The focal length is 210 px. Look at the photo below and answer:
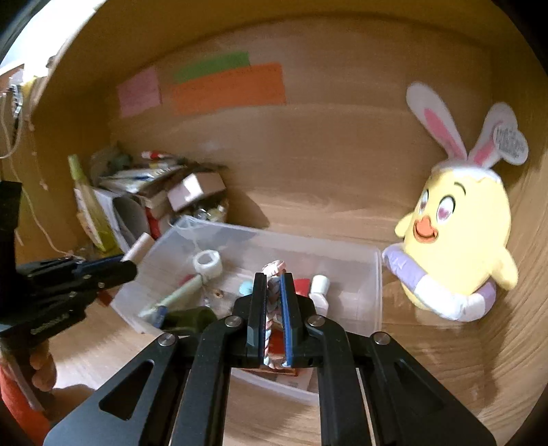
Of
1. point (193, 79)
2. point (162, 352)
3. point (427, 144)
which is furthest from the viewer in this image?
point (193, 79)

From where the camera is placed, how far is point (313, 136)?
0.273 metres

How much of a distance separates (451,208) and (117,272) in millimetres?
305

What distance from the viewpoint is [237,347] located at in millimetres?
70

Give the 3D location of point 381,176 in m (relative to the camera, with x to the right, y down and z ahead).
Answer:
(0.160, -0.074, 0.268)

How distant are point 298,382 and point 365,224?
0.253 m

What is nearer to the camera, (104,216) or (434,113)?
(434,113)

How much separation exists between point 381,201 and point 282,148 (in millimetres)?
169

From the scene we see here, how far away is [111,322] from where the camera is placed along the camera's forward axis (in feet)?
0.720

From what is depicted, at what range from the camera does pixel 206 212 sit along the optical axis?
1.069 feet

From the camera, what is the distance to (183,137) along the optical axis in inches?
13.40

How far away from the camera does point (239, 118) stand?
0.957 feet

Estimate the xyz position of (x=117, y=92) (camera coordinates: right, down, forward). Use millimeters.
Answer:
(-354, -313, 316)

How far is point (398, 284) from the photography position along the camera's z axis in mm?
246

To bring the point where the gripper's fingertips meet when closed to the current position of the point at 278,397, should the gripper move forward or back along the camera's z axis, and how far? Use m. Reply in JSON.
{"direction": "forward", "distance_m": 0.024}

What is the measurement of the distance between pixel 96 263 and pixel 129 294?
73mm

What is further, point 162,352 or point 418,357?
point 418,357

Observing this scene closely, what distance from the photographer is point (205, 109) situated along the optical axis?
29.8 cm

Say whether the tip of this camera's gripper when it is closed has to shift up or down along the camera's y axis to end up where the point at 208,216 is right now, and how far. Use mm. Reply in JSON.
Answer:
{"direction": "up", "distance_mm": 54}

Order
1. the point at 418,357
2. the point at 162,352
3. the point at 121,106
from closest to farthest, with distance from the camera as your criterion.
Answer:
the point at 162,352, the point at 418,357, the point at 121,106

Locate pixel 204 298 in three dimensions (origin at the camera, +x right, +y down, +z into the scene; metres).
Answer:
(-0.087, 0.093, 0.260)

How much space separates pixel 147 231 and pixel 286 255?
0.832 ft

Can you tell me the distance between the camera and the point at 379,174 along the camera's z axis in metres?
0.267

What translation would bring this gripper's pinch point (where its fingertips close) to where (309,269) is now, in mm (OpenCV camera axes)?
(47, 15, 124)

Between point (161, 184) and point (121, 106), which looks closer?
point (161, 184)

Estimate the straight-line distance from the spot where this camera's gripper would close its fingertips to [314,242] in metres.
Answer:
0.112

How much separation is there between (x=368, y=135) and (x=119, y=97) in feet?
1.701
